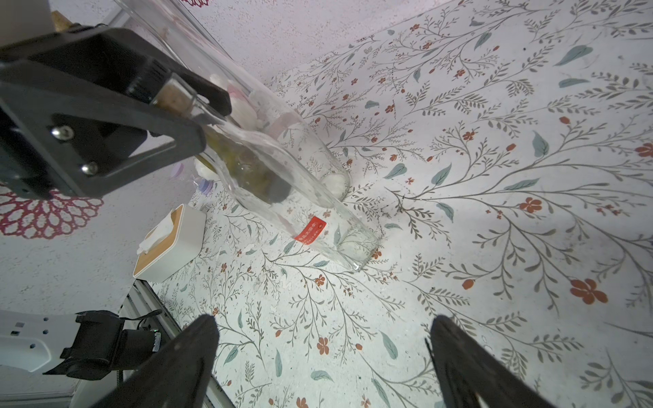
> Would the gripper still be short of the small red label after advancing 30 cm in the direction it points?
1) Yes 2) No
2
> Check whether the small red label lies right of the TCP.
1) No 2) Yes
1
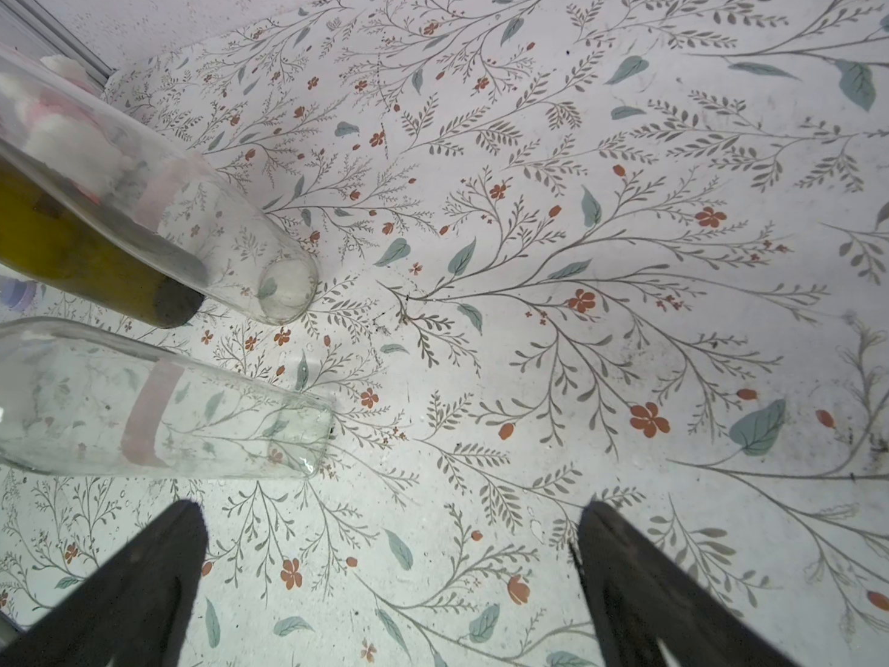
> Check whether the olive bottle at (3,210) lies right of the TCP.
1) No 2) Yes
1
